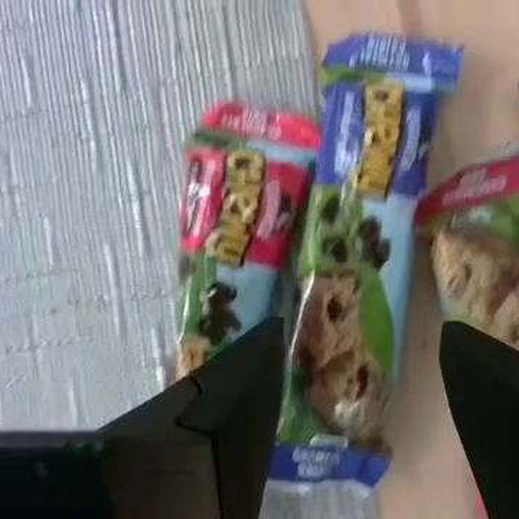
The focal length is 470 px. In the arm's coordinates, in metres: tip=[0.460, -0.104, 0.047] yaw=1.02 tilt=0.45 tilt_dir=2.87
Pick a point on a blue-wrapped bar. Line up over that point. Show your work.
Blue-wrapped bar: pixel (355, 260)
Where the gripper would land: (375, 338)
Offset right in the image ≈ -0.005 m
Offset up in the image ≈ 0.022 m
Image right, in the arm's axes = (cos(yaw), sin(yaw)) = (cos(1.02), sin(1.02)) = (0.523, 0.852)
Image up, in the arm's axes = (-sin(yaw), cos(yaw)) = (-0.852, 0.523)
Move = offset right × image right + offset up × image up = -0.005 × (0.523, 0.852) + 0.022 × (-0.852, 0.523) = (-0.021, 0.007) m
Target = tip + move = (0.460, -0.104) + (-0.021, 0.007) = (0.439, -0.097) m
Length of the move = √((-0.021)² + 0.007²) = 0.022 m
Lined up before moving (within 0.02 m)? 0.022 ≥ 0.02, so no
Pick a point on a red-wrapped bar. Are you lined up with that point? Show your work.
Red-wrapped bar: pixel (231, 237)
Where the gripper would land: (375, 338)
Offset right in the image ≈ -0.040 m
Offset up in the image ≈ 0.028 m
Image right, in the arm's axes = (cos(yaw), sin(yaw)) = (cos(1.02), sin(1.02)) = (0.523, 0.852)
Image up, in the arm's axes = (-sin(yaw), cos(yaw)) = (-0.852, 0.523)
Move = offset right × image right + offset up × image up = -0.040 × (0.523, 0.852) + 0.028 × (-0.852, 0.523) = (-0.045, -0.019) m
Target = tip + move = (0.460, -0.104) + (-0.045, -0.019) = (0.415, -0.123) m
Length of the move = √((-0.045)² + (-0.019)²) = 0.049 m
Lined up (within 0.02 m)? 0.049 ≥ 0.02, so no
